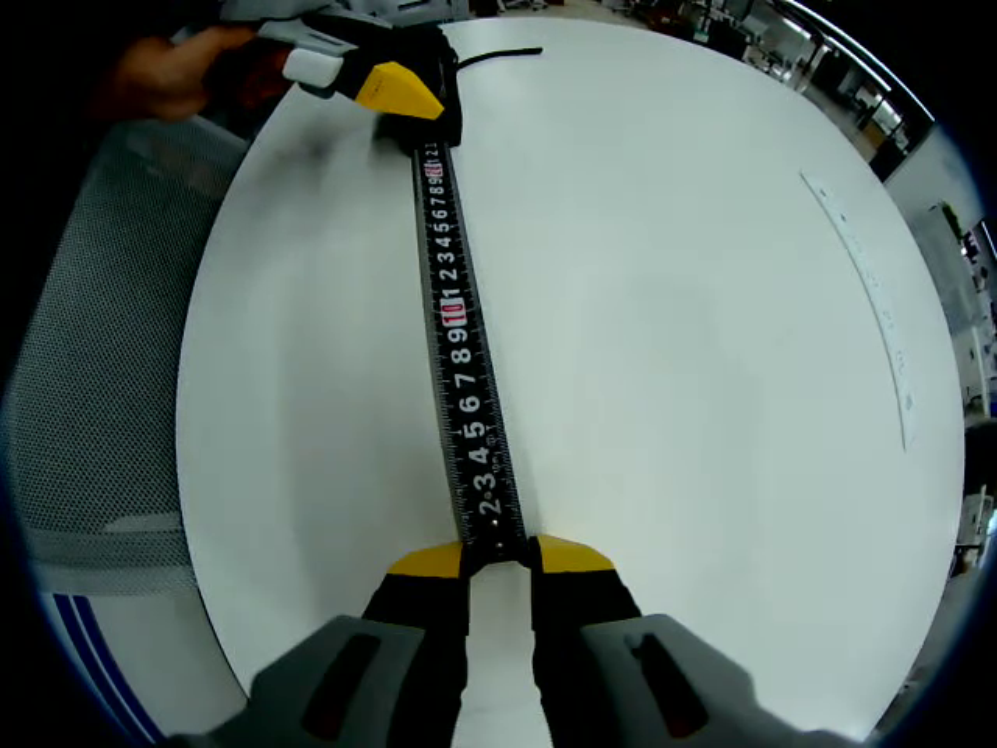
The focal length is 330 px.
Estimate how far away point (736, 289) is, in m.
0.146
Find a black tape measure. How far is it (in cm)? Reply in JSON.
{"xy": [472, 432], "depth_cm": 11.6}
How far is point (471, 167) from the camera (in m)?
0.167
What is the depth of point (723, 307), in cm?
14.3
